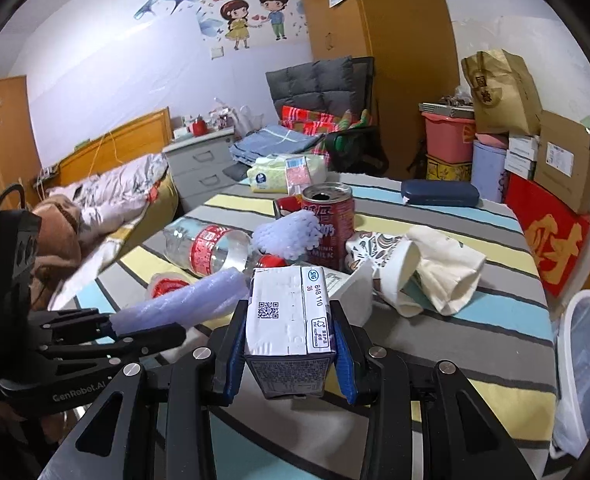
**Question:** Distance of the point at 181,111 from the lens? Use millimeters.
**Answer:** about 1307 millimeters

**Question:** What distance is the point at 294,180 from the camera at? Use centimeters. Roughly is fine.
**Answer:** about 34 centimeters

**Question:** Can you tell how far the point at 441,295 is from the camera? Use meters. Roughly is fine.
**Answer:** about 0.18 meters

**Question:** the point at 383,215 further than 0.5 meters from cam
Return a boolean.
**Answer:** false

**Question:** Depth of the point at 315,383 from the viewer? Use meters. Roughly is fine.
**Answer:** about 0.10 meters

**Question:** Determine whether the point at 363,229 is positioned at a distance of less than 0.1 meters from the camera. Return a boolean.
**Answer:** false

